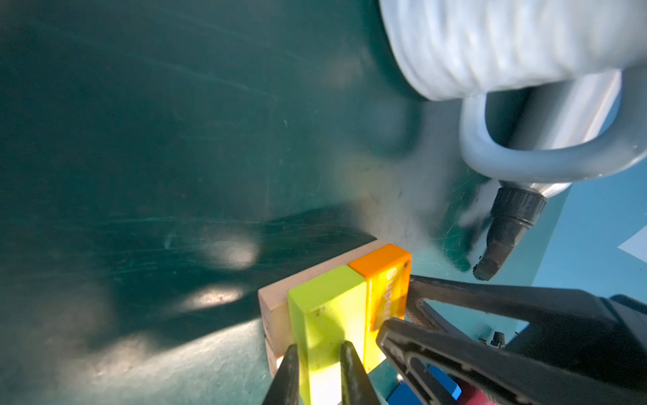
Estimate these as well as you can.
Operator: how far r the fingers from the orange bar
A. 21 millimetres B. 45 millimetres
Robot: B.
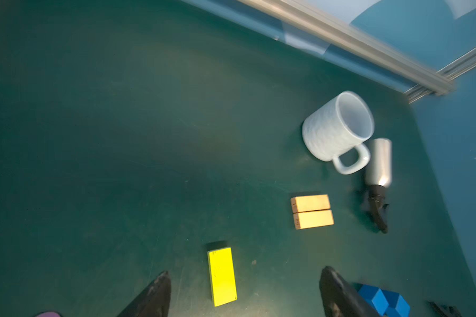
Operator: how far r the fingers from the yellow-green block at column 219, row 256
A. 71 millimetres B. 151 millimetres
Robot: B.
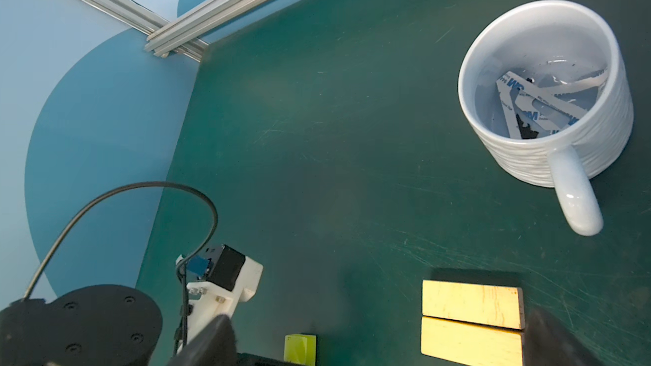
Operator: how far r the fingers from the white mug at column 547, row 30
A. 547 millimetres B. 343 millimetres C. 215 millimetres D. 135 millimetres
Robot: C.
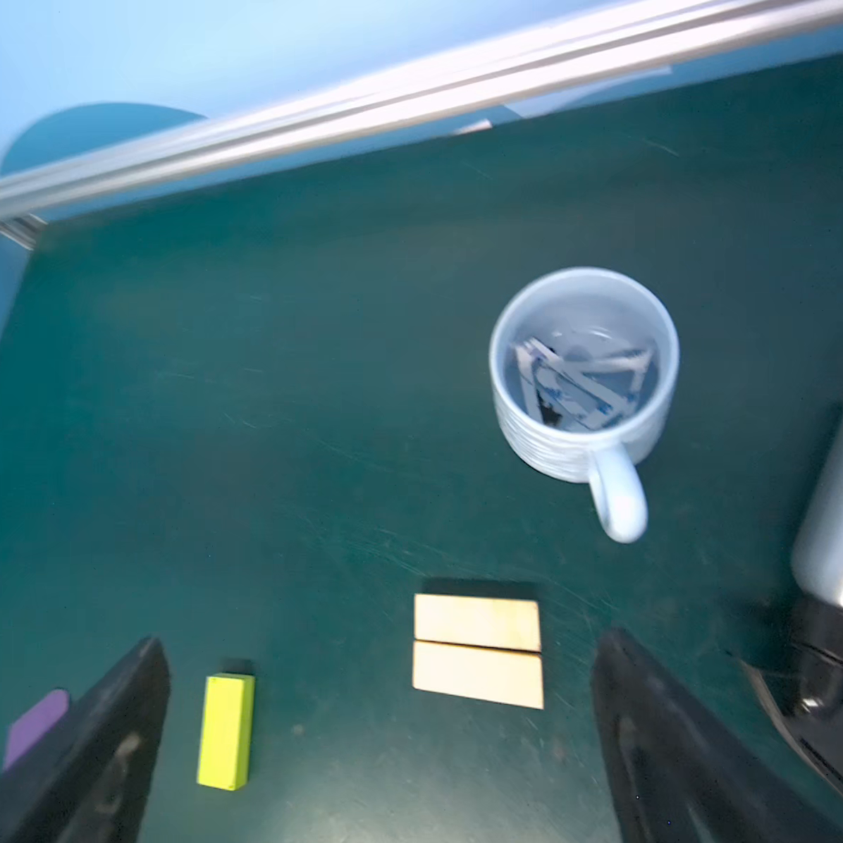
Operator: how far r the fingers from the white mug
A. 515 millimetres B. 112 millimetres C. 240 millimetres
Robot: C.
